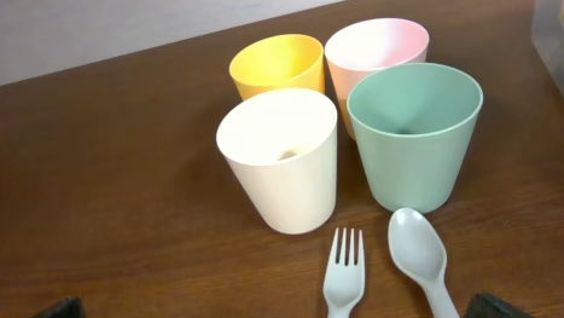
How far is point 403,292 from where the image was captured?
0.773 ft

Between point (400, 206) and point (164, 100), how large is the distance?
325 mm

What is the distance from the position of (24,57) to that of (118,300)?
515mm

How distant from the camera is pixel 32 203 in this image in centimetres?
38.9

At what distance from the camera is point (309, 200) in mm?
254

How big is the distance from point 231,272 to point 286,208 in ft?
0.21

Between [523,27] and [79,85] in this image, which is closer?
[523,27]

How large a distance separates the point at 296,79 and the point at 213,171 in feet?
0.41

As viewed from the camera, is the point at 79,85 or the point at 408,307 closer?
the point at 408,307

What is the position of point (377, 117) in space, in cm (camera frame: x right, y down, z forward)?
(6.8, -2.9, 28.1)

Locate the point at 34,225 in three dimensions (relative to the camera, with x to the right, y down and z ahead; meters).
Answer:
(-0.232, 0.062, 0.363)

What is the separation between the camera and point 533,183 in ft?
0.90

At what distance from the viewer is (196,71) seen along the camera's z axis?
20.34 inches

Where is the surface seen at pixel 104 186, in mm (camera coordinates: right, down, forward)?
(-174, 27, 382)

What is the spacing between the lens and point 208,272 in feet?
0.92

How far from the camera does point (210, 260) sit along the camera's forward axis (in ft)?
0.94

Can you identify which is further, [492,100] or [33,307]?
[492,100]

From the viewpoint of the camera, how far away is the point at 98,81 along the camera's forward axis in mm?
569

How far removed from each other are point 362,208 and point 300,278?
0.235ft

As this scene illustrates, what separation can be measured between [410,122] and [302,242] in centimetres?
11.7

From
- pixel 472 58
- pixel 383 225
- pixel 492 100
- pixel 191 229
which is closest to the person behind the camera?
pixel 383 225

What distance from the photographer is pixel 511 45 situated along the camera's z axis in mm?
401

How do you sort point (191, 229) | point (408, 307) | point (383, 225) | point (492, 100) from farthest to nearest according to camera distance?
1. point (492, 100)
2. point (191, 229)
3. point (383, 225)
4. point (408, 307)
